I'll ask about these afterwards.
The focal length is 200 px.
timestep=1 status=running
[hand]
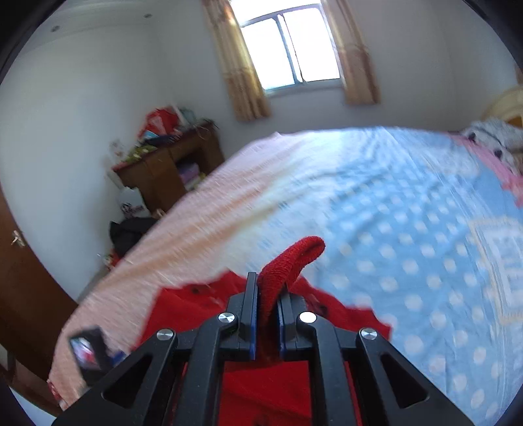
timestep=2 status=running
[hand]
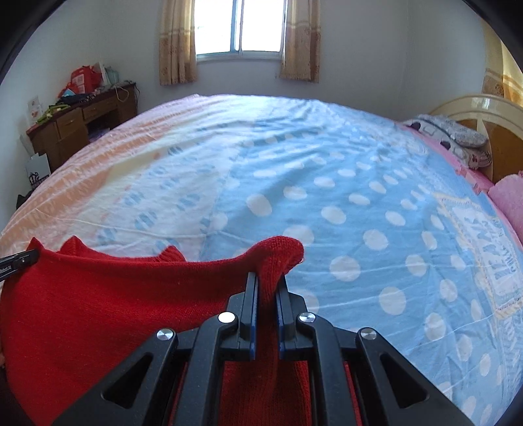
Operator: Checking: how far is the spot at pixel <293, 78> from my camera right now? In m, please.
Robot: 1.43 meters
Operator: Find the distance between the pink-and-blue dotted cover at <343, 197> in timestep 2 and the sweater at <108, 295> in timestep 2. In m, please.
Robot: 0.28 meters
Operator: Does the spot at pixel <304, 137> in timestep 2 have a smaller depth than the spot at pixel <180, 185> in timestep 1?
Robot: yes
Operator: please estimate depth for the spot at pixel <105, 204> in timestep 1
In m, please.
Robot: 1.54 meters
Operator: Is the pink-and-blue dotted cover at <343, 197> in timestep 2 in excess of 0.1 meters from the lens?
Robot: yes
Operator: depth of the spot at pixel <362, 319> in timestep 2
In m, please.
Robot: 0.13 meters
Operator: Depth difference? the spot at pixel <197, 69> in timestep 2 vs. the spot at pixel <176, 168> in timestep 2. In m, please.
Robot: 1.16 meters
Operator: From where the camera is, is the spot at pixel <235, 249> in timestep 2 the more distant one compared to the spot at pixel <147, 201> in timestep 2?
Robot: no
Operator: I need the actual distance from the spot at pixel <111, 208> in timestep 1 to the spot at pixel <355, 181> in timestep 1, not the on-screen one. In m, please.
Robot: 2.11 meters
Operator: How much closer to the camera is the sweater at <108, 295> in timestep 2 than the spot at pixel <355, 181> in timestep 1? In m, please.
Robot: 0.45 meters
